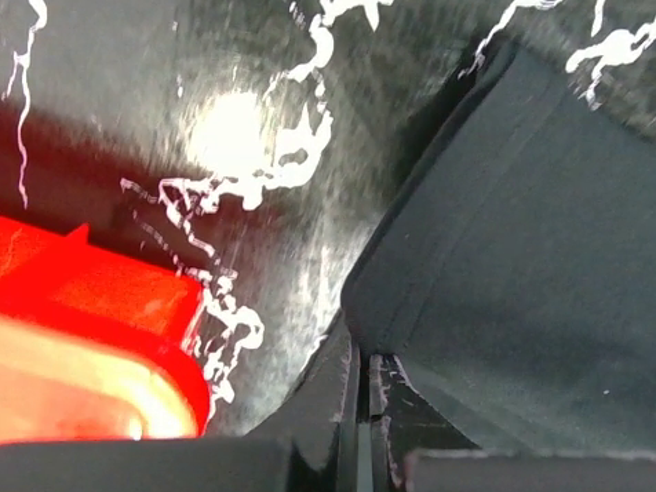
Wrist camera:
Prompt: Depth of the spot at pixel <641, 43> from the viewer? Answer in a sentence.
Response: The depth is 166 millimetres.

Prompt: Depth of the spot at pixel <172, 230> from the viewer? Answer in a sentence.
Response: The depth is 198 millimetres.

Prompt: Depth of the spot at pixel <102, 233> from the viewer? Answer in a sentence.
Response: The depth is 200 millimetres.

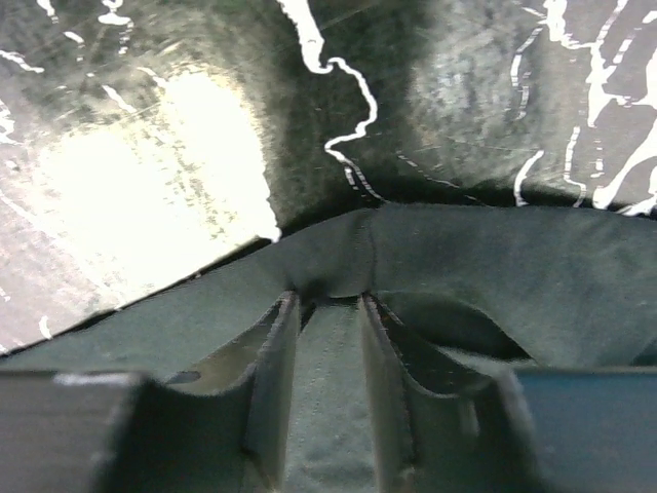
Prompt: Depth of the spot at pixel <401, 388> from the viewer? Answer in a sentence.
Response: The depth is 69 millimetres.

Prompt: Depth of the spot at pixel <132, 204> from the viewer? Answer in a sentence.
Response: The depth is 127 millimetres.

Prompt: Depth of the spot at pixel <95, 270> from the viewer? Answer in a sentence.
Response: The depth is 144 millimetres.

